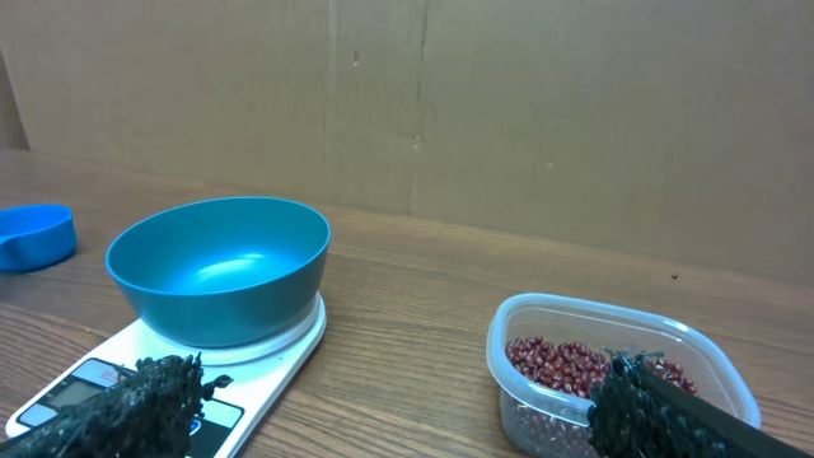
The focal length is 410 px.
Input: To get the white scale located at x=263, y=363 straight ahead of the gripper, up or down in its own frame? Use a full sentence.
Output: For pointing at the white scale located at x=263, y=363, the required vertical shift in the end effector's frame is down.
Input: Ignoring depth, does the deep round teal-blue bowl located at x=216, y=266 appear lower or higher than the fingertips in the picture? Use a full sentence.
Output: The deep round teal-blue bowl located at x=216, y=266 is higher in the picture.
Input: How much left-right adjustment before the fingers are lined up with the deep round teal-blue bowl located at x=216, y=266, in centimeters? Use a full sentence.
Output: To line the gripper up with the deep round teal-blue bowl, it needs to move 18.4 cm left.
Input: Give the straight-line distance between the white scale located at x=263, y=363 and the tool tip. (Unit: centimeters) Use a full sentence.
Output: From the end effector fingertips to the white scale it is 26.0 cm.
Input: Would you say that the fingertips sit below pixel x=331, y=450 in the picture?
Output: No.
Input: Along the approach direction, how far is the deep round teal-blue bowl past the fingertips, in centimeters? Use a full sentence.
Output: The approach depth from the fingertips to the deep round teal-blue bowl is about 27.6 cm.
